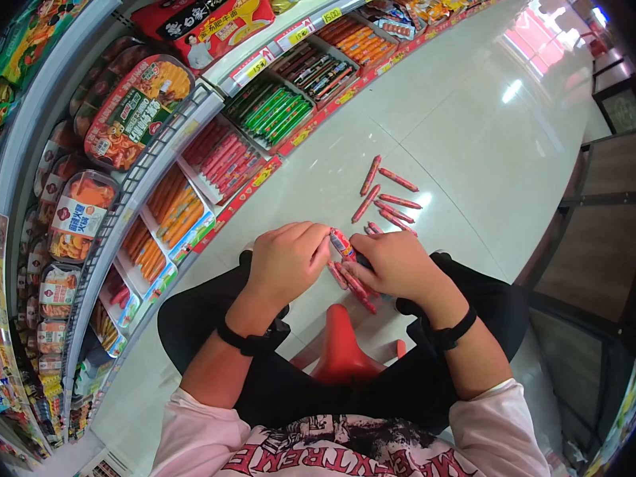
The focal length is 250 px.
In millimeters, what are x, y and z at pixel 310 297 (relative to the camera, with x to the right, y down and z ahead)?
(-26, 210, 857)

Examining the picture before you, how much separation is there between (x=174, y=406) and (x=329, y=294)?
663 millimetres

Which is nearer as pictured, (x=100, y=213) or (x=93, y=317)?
(x=100, y=213)

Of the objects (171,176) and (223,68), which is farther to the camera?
(171,176)

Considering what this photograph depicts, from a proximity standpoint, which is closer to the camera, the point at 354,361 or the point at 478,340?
the point at 478,340

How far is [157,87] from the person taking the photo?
0.282 metres

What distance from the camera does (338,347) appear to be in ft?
2.158

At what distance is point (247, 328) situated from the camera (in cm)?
30.9

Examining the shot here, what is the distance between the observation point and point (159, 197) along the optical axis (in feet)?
2.298

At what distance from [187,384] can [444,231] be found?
93.9cm

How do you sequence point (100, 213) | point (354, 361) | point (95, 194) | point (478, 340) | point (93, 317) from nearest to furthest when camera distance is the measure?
point (478, 340) < point (95, 194) < point (100, 213) < point (354, 361) < point (93, 317)

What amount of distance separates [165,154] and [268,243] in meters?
0.286

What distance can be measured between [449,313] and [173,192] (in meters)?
0.812

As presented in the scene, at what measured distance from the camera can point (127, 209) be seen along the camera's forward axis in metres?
0.387

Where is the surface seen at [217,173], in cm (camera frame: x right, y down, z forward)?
(-31.1, -20.6, 69.7)

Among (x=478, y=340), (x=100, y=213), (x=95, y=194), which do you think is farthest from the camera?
(x=100, y=213)

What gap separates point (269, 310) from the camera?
0.313m

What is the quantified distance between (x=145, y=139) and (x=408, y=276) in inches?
19.58

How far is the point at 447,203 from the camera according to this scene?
0.862 metres

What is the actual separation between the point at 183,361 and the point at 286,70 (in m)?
0.850

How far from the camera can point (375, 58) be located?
0.626m

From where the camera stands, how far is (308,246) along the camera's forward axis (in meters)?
0.307

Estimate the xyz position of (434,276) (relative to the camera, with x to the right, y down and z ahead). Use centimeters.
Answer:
(15.9, 5.1, 30.3)
